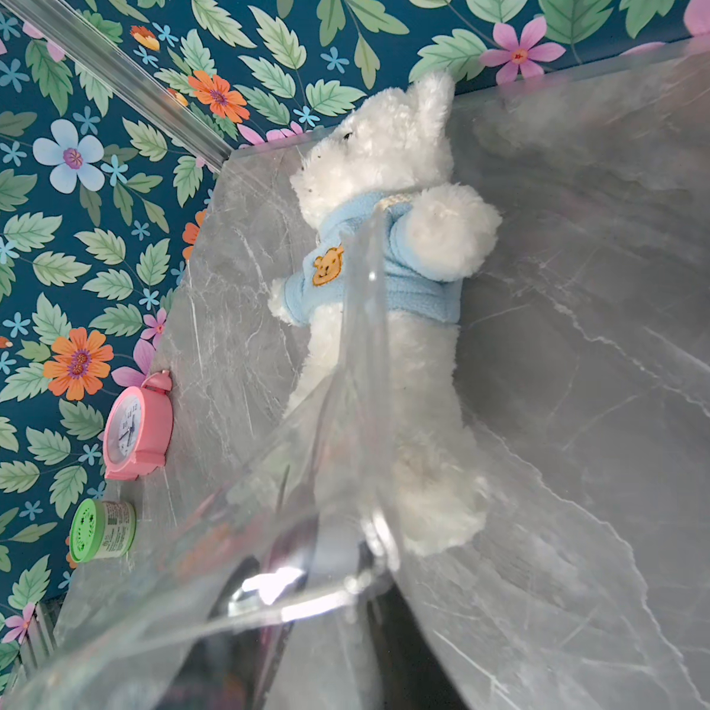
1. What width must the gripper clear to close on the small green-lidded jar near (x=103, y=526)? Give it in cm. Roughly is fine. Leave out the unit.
8
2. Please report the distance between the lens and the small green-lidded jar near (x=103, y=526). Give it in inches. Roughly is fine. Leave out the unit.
19
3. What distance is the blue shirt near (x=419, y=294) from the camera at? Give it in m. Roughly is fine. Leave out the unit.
0.24
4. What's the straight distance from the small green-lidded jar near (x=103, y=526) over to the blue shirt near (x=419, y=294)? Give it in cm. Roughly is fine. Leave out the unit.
46
